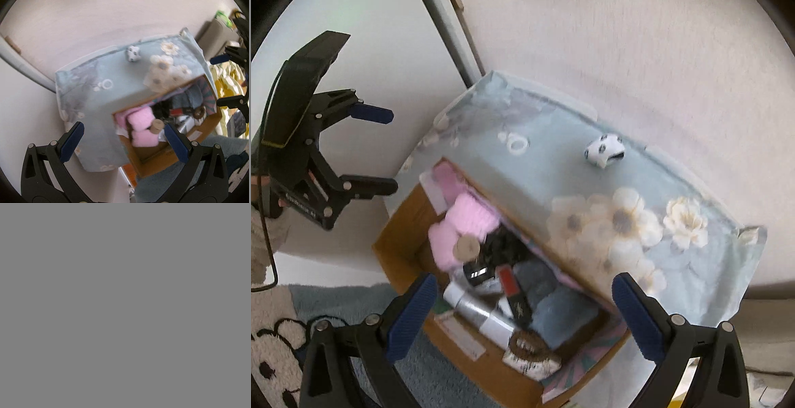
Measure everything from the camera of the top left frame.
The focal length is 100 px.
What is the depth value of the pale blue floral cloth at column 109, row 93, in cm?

32.3 cm

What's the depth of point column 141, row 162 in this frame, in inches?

10.4 in

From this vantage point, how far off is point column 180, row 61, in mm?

382 mm

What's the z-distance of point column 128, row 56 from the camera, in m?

0.376 m

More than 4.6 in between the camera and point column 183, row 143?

no

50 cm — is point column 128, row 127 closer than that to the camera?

yes

